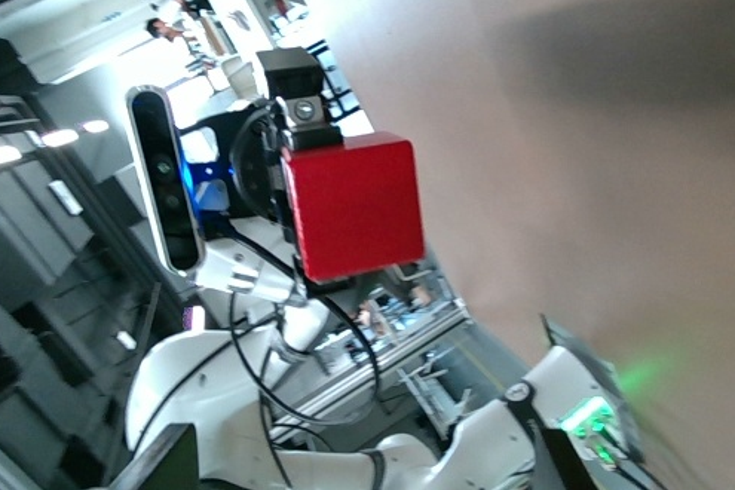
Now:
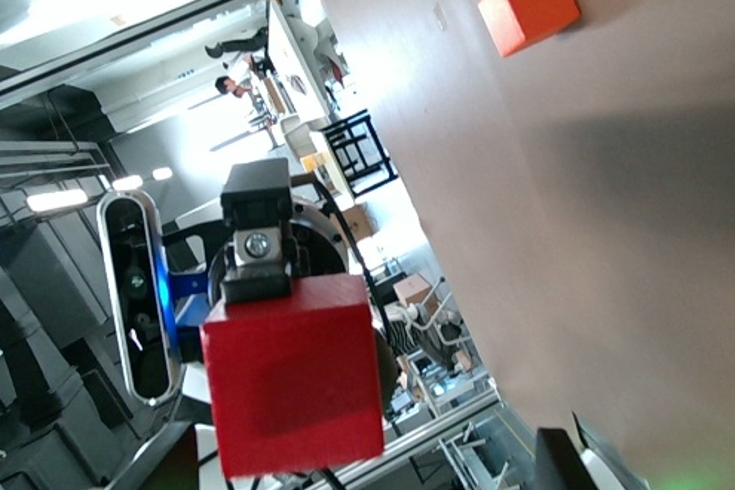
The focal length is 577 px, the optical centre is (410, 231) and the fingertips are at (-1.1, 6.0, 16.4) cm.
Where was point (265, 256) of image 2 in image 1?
[311, 118]
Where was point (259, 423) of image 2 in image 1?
[335, 235]
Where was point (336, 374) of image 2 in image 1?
[391, 195]
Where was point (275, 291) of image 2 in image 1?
[333, 139]
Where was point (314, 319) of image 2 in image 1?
[373, 153]
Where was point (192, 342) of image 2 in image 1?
[212, 222]
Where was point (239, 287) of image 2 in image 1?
[305, 136]
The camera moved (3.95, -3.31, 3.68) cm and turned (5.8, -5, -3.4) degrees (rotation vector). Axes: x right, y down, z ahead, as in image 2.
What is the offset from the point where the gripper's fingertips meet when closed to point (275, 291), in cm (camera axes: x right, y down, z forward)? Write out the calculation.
In image 1: (333, 139)
Lens distortion: small
Without the rotation = (333, 139) rotated by (-5.8, 5, 3.4) degrees = (388, 196)
Disparity in x = 388 - 275 = 113 px
Pixels from centre = 388 - 410 = -22 px
Depth = (focal length × move right - pixels from centre × move ahead) / disparity = (577 × 3.95 - (-22) × 3.68) / 113 = (2279.15 - (-80.96)) / 113 = 2360.11 / 113 = 20.9 cm
Right of the camera = (x - centre x) × depth / focal length = (275 - 410) × 20.9 / 577 = -4.9 cm
Down from the camera = (y - centre y) × depth / focal length = (291 - 231) × 20.9 / 577 = 2.2 cm
Offset = (right, down, depth) - fingertips = (-4.9, 2.2, 20.9) - (-1.1, 6.0, 16.4) = (-3.8, -3.8, 4.5) cm
Would closing now pinch that exact spot? no
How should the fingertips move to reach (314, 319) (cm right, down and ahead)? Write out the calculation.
In image 1: (373, 153)
Lens distortion: small
Without the rotation = (373, 153) rotated by (-5.8, 5, 3.4) degrees = (426, 211)
Disparity in x = 426 - 314 = 112 px
Pixels from centre = 426 - 410 = 16 px
Depth = (focal length × move right - pixels from centre × move ahead) / disparity = (577 × 3.95 - 16 × 3.68) / 112 = (2279.15 - 58.88) / 112 = 2220.27 / 112 = 19.8 cm
Right of the camera = (x - centre x) × depth / focal length = (314 - 410) × 19.8 / 577 = -3.3 cm
Down from the camera = (y - centre y) × depth / focal length = (319 - 231) × 19.8 / 577 = 3.0 cm
Offset = (right, down, depth) - fingertips = (-3.3, 3.0, 19.8) - (-1.1, 6.0, 16.4) = (-2.2, -3.0, 3.4) cm
Would closing now pinch that exact spot? no
